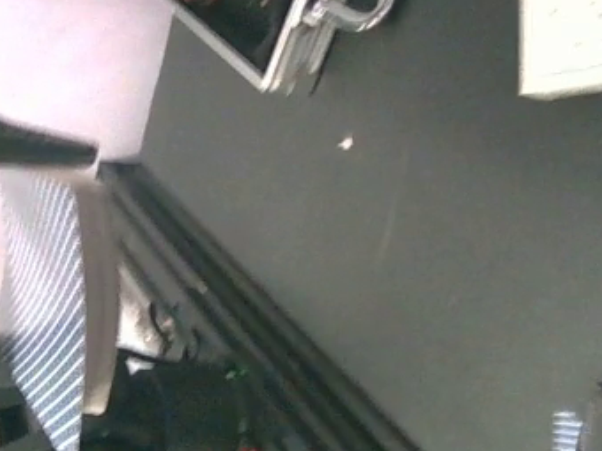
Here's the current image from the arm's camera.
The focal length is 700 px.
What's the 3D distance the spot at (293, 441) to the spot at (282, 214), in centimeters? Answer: ~13.1 centimeters
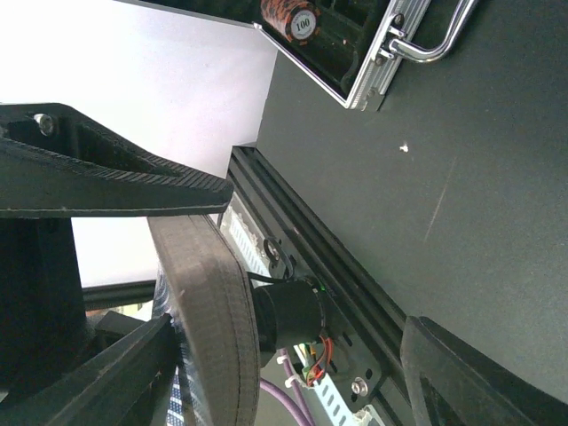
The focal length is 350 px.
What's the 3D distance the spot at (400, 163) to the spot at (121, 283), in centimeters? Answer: ~55.3 centimeters
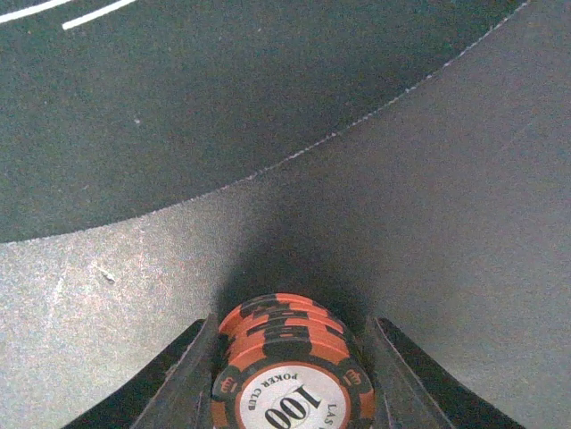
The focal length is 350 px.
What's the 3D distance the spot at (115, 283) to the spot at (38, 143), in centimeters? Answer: ~4.1 centimeters
